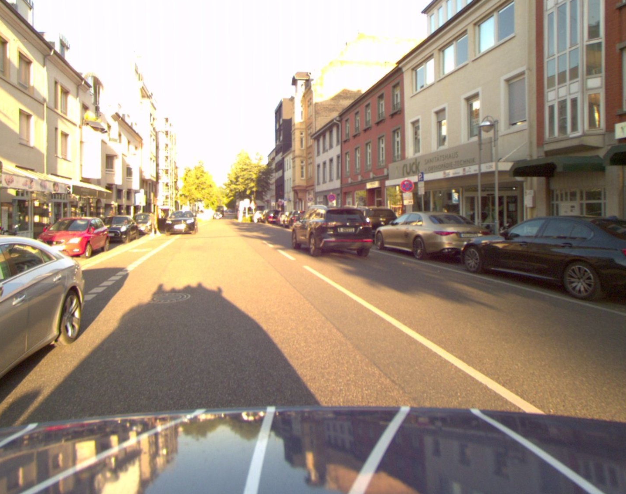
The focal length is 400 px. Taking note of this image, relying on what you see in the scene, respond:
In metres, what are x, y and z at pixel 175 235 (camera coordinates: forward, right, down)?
(26.07, -9.41, -0.80)

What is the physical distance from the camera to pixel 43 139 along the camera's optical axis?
19.3 m

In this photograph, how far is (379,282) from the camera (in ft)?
29.8

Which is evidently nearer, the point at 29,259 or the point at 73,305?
the point at 29,259

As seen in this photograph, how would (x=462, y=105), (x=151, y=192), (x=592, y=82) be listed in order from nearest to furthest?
(x=592, y=82), (x=462, y=105), (x=151, y=192)

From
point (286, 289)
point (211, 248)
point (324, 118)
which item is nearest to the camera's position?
point (286, 289)

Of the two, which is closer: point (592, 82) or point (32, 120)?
point (592, 82)

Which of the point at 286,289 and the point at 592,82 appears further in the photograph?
the point at 592,82

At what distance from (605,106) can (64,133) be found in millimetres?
25638

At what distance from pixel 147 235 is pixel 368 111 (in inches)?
714

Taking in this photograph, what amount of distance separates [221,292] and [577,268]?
6.44 meters

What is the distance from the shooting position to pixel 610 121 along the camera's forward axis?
11405mm

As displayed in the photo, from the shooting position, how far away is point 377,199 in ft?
106

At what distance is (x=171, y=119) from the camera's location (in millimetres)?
60237

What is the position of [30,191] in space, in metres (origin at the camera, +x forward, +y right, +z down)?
(15.58, -12.10, -2.32)

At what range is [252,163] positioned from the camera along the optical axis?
65.6 metres

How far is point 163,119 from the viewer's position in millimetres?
59016

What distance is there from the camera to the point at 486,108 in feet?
53.2

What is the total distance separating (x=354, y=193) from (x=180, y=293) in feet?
82.4

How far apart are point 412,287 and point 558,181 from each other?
788 cm

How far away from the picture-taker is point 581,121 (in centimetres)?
1181

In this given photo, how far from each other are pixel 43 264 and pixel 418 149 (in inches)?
829

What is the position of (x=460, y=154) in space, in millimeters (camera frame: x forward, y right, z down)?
(16029, 5695, -3674)
